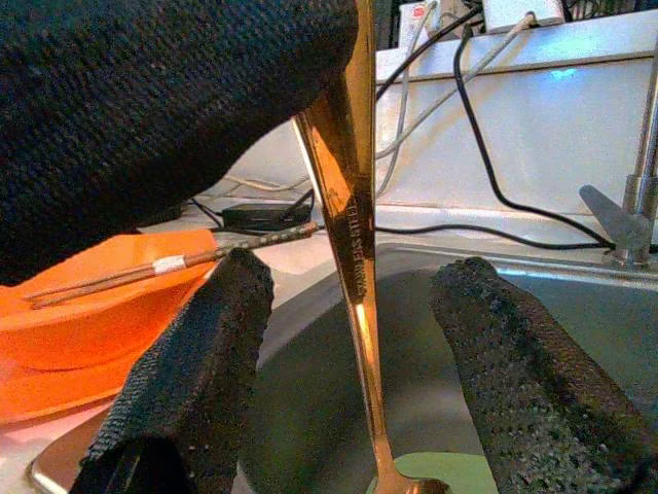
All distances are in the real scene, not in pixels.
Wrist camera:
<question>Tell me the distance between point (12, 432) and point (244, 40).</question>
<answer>25.9 cm</answer>
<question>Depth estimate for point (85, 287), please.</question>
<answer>30.0 cm</answer>
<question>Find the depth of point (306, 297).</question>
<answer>38.2 cm</answer>
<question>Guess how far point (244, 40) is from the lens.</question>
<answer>5.2 cm</answer>
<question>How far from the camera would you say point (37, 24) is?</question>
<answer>4.3 cm</answer>
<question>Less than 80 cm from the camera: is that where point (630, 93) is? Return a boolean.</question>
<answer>True</answer>
